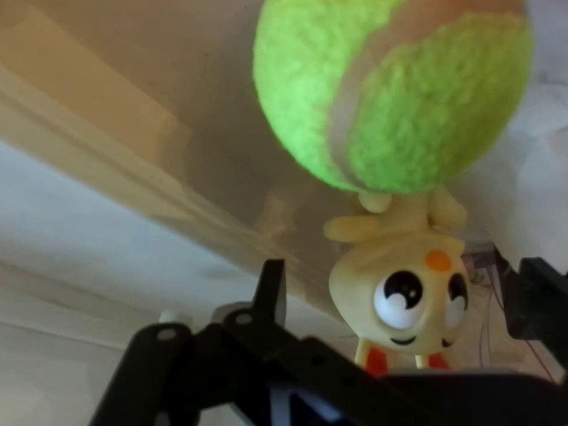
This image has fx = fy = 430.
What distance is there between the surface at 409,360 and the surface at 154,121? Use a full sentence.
The distance separating the surface at 409,360 and the surface at 154,121 is roughly 150 mm.
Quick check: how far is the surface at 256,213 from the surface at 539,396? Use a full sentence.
The 3D distance between the surface at 256,213 and the surface at 539,396 comes to 175 mm.
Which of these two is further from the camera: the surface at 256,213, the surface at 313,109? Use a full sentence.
In this photo, of the surface at 256,213 and the surface at 313,109, the more distant one is the surface at 256,213.
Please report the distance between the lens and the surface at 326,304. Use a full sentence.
From the viewpoint of this photo, the surface at 326,304 is 219 mm away.
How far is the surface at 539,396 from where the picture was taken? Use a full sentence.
The camera sees the surface at 539,396 at a depth of 83 mm.
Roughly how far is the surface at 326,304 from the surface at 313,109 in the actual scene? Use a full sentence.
From the surface at 326,304 to the surface at 313,109 it is 150 mm.
